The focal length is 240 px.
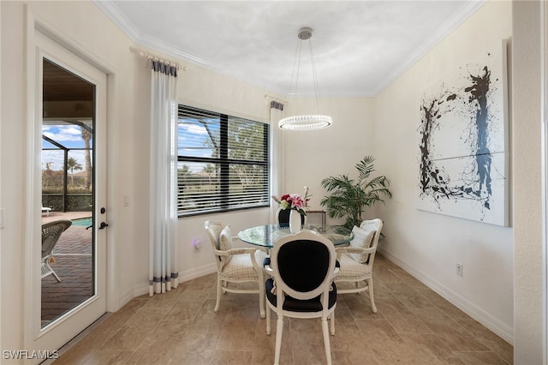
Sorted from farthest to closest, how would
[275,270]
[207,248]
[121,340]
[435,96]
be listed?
1. [207,248]
2. [435,96]
3. [121,340]
4. [275,270]

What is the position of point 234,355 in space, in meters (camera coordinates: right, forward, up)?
(-0.31, 1.84, -1.35)

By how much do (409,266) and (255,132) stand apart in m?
3.24

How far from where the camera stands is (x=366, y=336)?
206cm

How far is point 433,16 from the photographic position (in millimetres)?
2488

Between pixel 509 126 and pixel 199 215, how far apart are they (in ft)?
11.5

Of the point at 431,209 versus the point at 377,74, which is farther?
the point at 377,74

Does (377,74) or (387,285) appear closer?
(387,285)

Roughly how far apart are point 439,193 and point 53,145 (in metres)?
3.84

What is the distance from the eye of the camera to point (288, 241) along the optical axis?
1639 millimetres

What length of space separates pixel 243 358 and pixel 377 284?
206cm

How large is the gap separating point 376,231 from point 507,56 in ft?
6.14

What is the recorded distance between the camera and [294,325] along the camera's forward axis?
2240 mm

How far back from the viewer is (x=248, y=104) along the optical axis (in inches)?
160

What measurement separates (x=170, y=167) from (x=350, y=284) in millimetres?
2774

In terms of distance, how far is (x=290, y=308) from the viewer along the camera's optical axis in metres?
1.74

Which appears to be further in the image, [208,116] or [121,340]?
[208,116]

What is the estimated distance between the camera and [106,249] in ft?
8.01

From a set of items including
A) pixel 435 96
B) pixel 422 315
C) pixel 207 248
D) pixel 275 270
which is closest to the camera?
pixel 275 270

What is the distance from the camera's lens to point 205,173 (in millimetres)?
3576

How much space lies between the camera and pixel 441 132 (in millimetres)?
2707

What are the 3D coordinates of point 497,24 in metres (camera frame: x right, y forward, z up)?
(1.97, 2.08, 1.40)

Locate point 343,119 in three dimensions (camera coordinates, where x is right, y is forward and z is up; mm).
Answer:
(1360, 4590, 1226)
